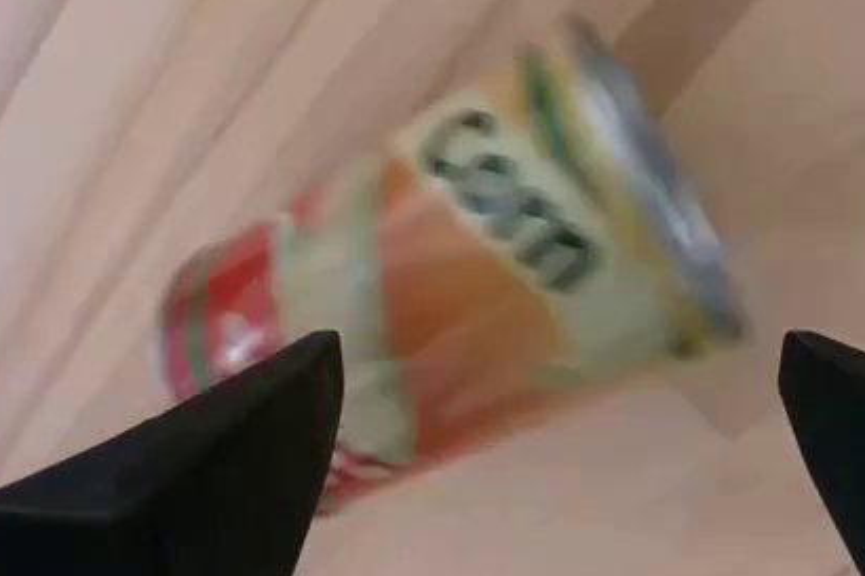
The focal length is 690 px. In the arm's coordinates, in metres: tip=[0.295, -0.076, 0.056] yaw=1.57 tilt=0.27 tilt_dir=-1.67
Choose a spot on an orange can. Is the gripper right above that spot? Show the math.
Orange can: at (501, 254)
Going straight down, the gripper lands at: (580, 340)
Error right in the image ≈ -0.013 m
Error up in the image ≈ 0.014 m
Image right, in the arm's axes = (cos(yaw), sin(yaw)) = (cos(1.57), sin(1.57)) = (0.001, 1.000)
Image up, in the arm's axes = (-sin(yaw), cos(yaw)) = (-1.000, 0.001)
Move = error right × image right + error up × image up = -0.013 × (0.001, 1.000) + 0.014 × (-1.000, 0.001) = (-0.014, -0.013) m
New position = tip + move = (0.295, -0.076) + (-0.014, -0.013) = (0.281, -0.089) m
Distance to move = √((-0.014)² + (-0.013)²) = 0.019 m
Lined up (within 0.02 m)? 0.019 < 0.02, so yes
